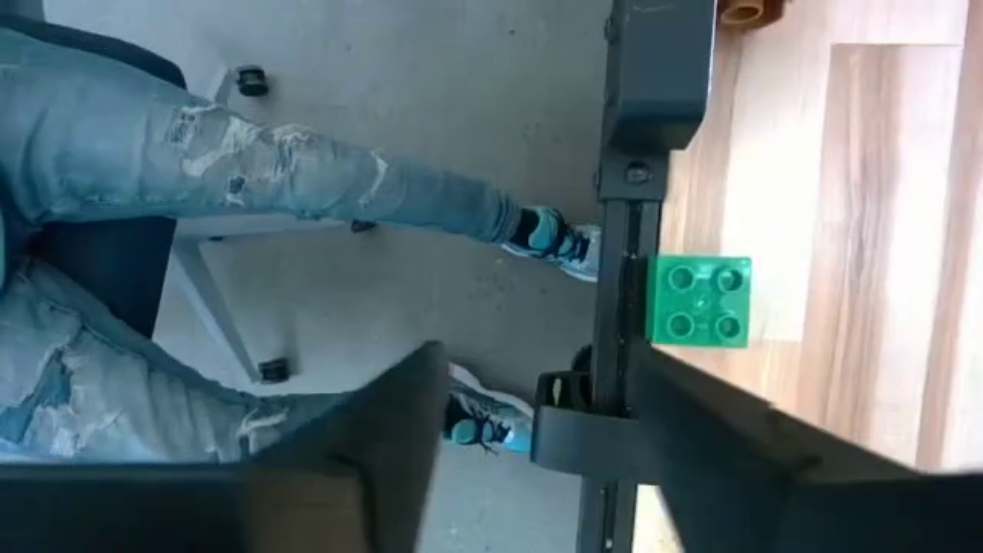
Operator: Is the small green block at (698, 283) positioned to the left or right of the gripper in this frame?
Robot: right
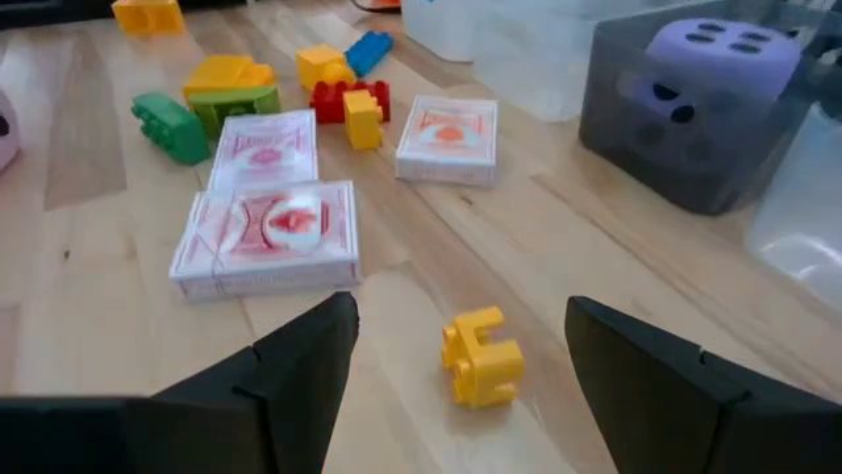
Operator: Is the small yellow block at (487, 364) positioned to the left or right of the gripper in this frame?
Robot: right
